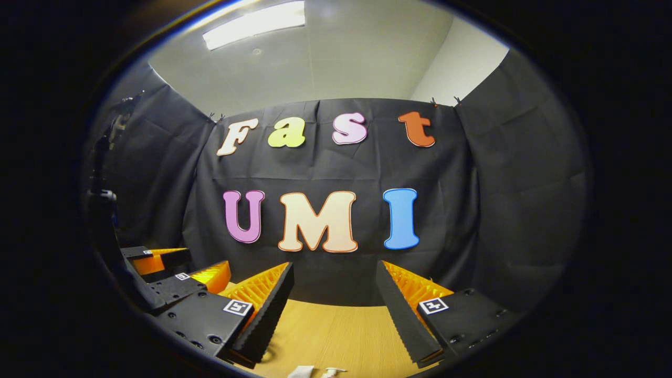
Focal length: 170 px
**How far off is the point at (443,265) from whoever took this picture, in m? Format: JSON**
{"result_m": 0.644}

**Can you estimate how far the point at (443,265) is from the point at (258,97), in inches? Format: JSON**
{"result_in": 134.6}

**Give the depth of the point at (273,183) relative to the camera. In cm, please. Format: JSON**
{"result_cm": 88.0}

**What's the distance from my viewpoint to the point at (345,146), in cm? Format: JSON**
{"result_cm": 91.8}

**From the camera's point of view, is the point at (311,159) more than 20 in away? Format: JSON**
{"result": true}

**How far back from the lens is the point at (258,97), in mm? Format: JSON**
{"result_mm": 2273}

